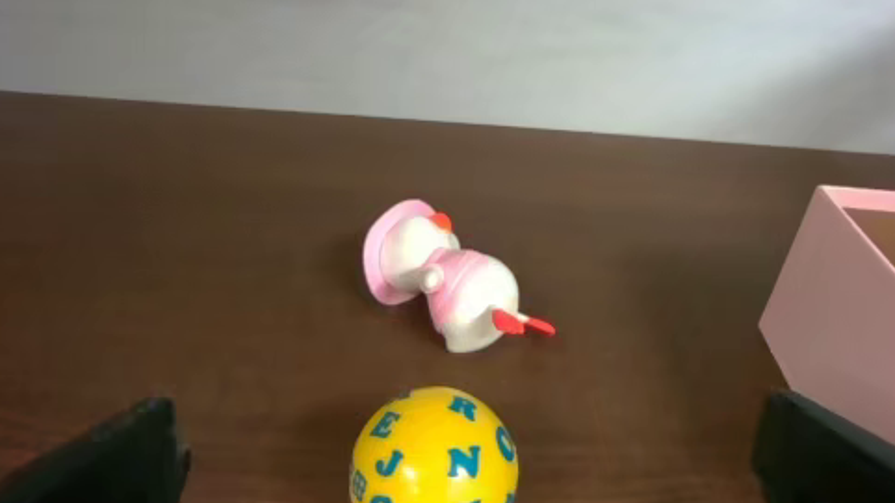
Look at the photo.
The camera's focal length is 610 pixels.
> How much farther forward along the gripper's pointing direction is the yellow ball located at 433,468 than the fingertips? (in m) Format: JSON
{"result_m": 0.084}
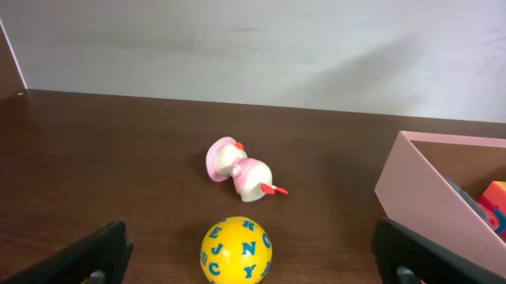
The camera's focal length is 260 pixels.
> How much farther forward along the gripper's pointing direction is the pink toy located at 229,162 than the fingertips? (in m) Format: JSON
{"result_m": 0.232}
